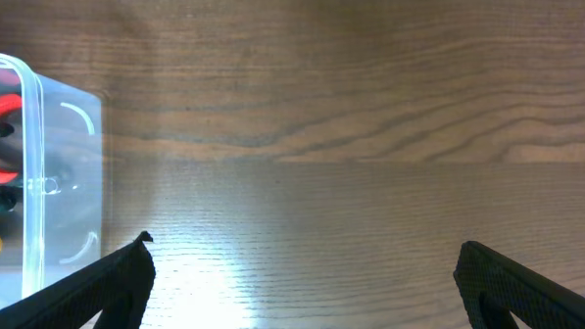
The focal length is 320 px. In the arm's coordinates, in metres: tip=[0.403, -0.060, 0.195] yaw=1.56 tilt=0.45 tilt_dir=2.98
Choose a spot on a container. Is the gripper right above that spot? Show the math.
Container: pixel (50, 173)
Where the gripper would land: (287, 191)
Gap right in the picture ≈ -0.162 m
Gap up in the picture ≈ 0.020 m
Picture right, in the arm's axes = (cos(yaw), sin(yaw)) = (cos(1.56), sin(1.56)) = (0.011, 1.000)
Picture up, in the arm's axes = (-sin(yaw), cos(yaw)) = (-1.000, 0.011)
Move = gap right · picture right + gap up · picture up = -0.162 · (0.011, 1.000) + 0.020 · (-1.000, 0.011) = (-0.022, -0.162) m
Target = tip + move = (0.403, -0.060) + (-0.022, -0.162) = (0.381, -0.222) m
Distance to move = √((-0.022)² + (-0.162)²) = 0.163 m
Lined up (within 0.02 m)? 0.163 ≥ 0.02, so no
